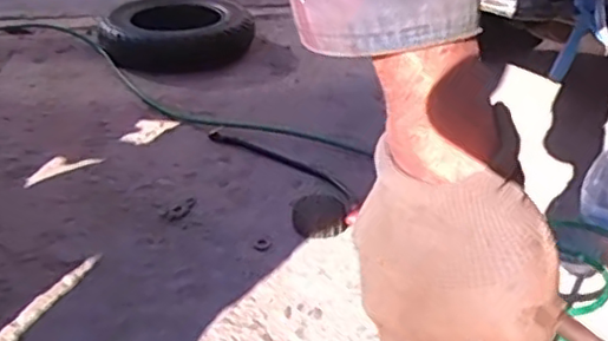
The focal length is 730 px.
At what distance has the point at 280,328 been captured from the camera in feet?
2.781

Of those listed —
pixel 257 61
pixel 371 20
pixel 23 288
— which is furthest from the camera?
pixel 257 61

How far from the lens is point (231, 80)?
1.496 m

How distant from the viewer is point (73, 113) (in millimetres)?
1355

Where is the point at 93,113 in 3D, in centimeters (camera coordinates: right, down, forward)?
(-38.3, -10.6, 135.1)

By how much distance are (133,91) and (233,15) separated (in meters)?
0.303

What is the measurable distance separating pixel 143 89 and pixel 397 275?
121.2 cm

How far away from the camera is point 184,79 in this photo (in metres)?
1.501

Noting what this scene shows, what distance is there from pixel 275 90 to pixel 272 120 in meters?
0.127

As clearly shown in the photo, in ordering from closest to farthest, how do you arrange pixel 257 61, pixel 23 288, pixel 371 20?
pixel 371 20 → pixel 23 288 → pixel 257 61

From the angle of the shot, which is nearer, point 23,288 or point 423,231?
point 423,231

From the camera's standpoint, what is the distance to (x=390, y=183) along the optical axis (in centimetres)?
32.0

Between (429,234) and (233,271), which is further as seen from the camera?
(233,271)

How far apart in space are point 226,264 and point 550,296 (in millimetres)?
687

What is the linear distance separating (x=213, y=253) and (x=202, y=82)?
606mm

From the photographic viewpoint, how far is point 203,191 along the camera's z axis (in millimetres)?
1115

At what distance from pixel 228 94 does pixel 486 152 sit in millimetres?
1169

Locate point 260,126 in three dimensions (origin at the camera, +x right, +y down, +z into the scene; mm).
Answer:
(-77, -79, 1301)

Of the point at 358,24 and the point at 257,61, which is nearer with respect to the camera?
the point at 358,24

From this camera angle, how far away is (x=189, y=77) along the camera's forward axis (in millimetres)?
1517

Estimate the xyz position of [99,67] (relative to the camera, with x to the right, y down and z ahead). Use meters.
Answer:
(-0.425, -0.216, 1.534)

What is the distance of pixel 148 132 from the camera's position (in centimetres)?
129.7

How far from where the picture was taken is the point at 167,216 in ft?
3.468
